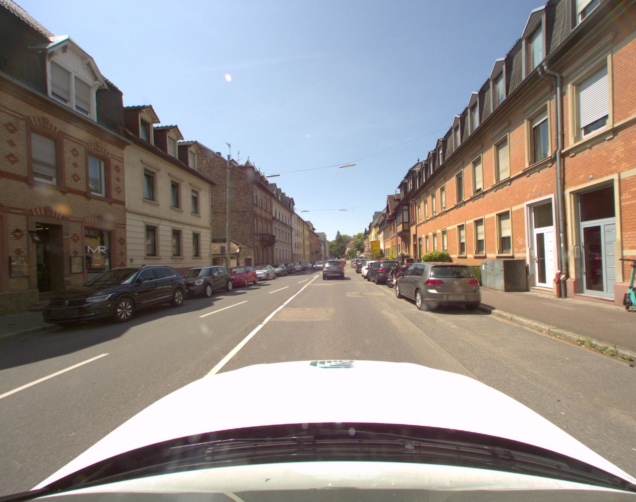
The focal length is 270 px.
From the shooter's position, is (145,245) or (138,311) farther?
(145,245)

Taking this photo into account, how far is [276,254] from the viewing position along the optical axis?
4360 cm

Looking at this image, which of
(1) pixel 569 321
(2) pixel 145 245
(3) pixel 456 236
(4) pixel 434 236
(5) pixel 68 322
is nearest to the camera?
(1) pixel 569 321

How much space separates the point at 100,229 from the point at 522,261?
18.3 m

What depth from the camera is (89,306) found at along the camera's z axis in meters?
7.47

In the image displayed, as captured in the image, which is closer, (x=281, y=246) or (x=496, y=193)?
(x=496, y=193)

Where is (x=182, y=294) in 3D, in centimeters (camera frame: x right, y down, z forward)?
(-541, 171, 1105)

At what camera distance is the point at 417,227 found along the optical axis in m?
27.8

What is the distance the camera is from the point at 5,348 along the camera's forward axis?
6301 millimetres

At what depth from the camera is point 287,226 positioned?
53.0 metres

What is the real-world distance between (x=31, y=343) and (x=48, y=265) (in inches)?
248

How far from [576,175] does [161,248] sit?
19863 mm

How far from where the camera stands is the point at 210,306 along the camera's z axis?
1098 centimetres

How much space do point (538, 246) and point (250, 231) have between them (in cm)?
2861

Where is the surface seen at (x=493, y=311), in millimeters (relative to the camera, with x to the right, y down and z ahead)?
(4895, 1661, 7381)

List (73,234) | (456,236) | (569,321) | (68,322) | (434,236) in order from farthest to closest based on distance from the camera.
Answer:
(434,236), (456,236), (73,234), (68,322), (569,321)

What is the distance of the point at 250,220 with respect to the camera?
109ft

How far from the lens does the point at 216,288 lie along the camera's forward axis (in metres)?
14.4

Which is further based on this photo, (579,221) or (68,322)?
(579,221)

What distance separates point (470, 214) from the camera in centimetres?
1555

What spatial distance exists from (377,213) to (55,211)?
73626 millimetres

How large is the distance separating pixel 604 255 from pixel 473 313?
12.9 feet

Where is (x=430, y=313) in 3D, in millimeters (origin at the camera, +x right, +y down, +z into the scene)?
(3264, 1808, 7760)
